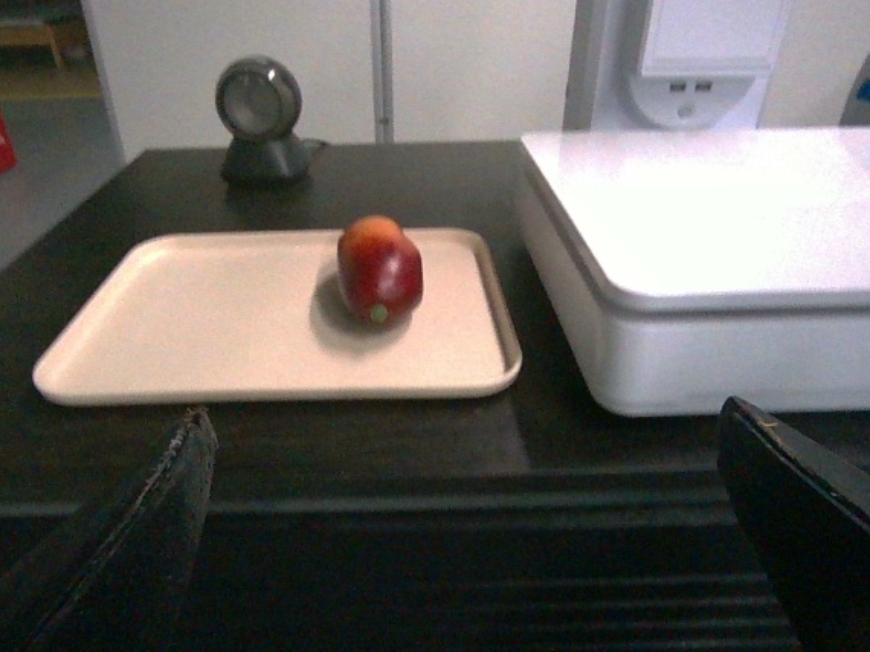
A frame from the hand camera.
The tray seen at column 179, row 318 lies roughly 38.9 centimeters from the fingertips.
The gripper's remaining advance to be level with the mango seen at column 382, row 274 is 28.0 centimeters.
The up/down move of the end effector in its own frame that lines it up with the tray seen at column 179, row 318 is 16.9 centimeters down.
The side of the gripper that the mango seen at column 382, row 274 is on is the left.
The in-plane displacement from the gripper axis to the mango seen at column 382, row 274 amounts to 2.4 centimeters left and 12.0 centimeters down.
